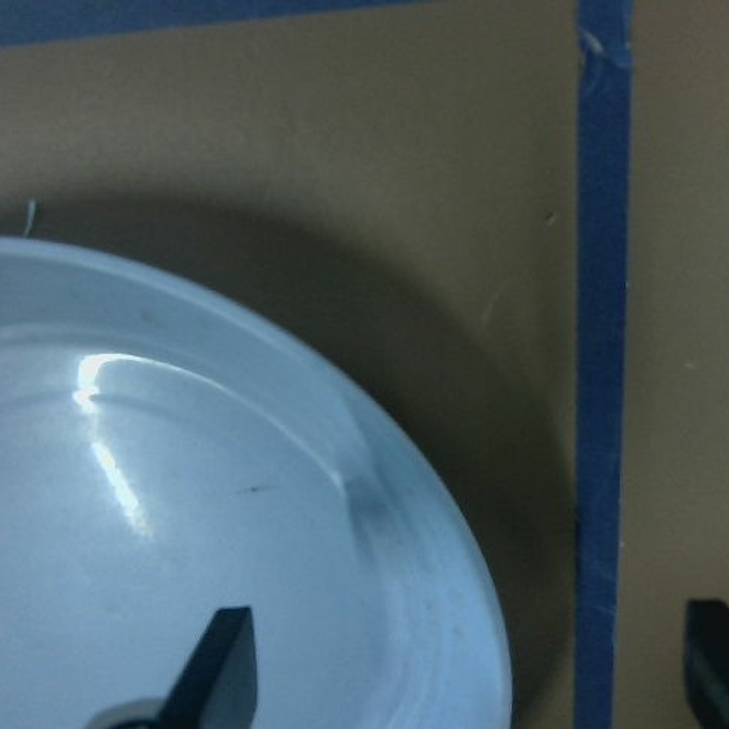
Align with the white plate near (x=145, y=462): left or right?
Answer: Aligning the TCP with the white plate near (x=145, y=462) requires a shift to the left.
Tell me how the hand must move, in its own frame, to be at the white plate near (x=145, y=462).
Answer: Using the gripper's own axes, the move from the fingertips to the white plate near (x=145, y=462) is 0.074 m to the left, 0.035 m up and 0.006 m forward.
